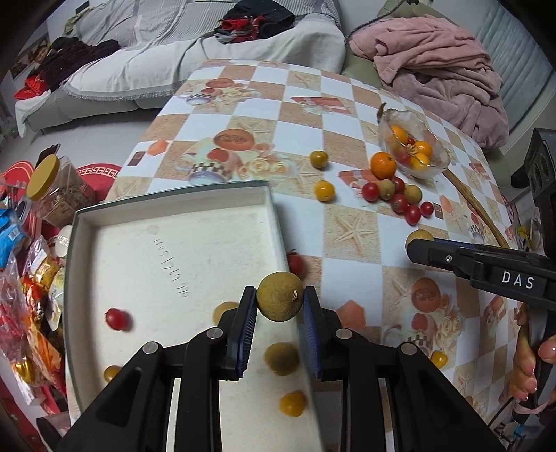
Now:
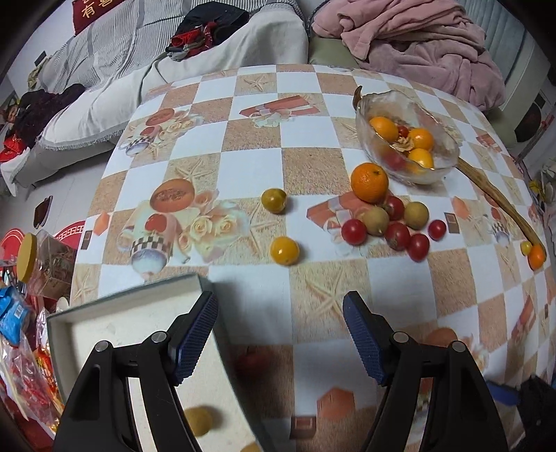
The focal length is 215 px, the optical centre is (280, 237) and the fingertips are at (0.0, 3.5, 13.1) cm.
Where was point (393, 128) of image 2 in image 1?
[404, 136]
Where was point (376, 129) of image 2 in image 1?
[394, 131]
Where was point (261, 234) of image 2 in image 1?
[306, 179]
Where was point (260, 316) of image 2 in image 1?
[300, 232]
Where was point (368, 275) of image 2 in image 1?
[377, 223]
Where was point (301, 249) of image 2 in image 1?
[334, 193]
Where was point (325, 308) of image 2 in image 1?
[347, 236]
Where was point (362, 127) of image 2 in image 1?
[383, 129]
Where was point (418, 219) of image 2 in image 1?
[415, 196]
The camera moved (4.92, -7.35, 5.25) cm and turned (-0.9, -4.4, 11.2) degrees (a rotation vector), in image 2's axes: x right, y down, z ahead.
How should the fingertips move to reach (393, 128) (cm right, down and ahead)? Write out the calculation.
Same point in image 1: (404, 136)
Lens distortion: too large to triangulate
Estimated depth ≈ 19.4 cm
Right of the camera ≈ 12.8 cm
Down from the camera ≈ -12.3 cm
Offset = (right, down, depth) − fingertips = (12.8, -12.3, 19.4) − (0.0, 3.5, 13.1) = (12.8, -15.8, 6.3) cm
Between the fingers? no
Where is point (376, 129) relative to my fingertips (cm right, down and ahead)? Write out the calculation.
Same point in image 1: (394, 131)
Lens distortion: too large to triangulate
Estimated depth ≈ 19.6 cm
Right of the camera ≈ 10.6 cm
Down from the camera ≈ -11.8 cm
Offset = (right, down, depth) − fingertips = (10.6, -11.8, 19.6) − (0.0, 3.5, 13.1) = (10.6, -15.3, 6.5) cm
Between the fingers? no
